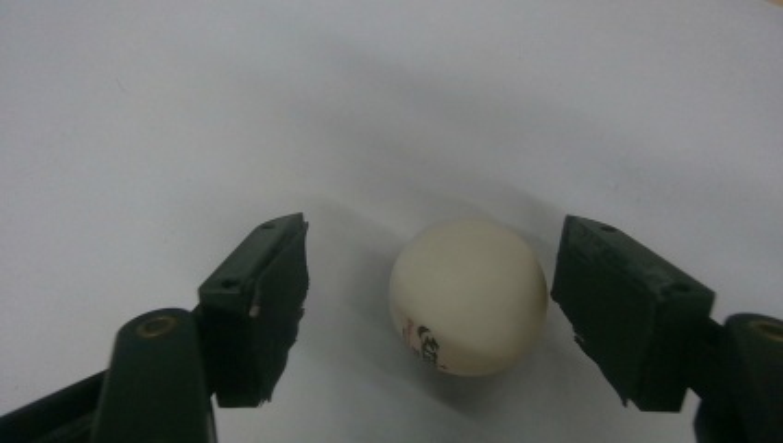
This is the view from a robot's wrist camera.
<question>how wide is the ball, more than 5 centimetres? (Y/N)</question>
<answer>N</answer>
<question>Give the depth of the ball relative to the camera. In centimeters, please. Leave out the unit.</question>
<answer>8.8</answer>
